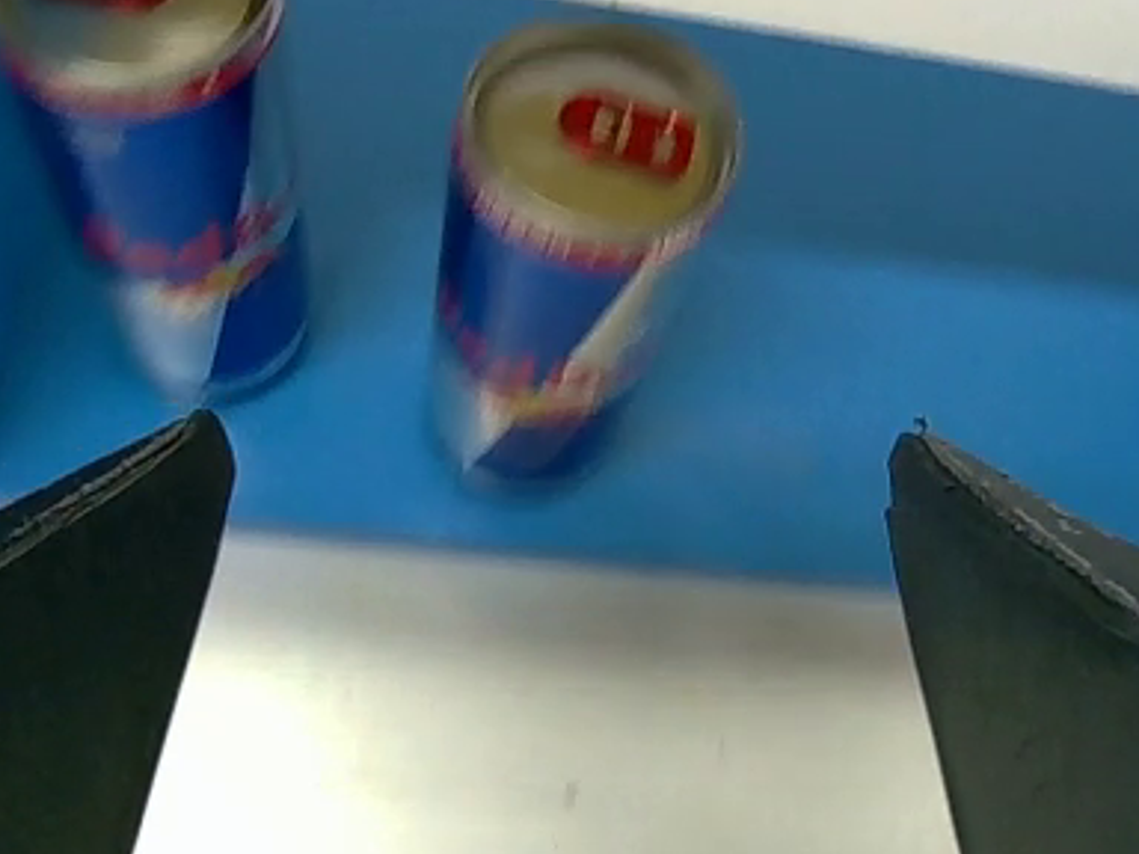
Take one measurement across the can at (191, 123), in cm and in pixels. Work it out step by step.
Actual span ≈ 5.0 cm
Edges: (52, 179), (286, 85)
Apparent span = √((286 − 52)² + (179 − 85)²) = 252 px
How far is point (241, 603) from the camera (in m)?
0.298
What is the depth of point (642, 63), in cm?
21.7
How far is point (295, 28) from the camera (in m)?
0.378
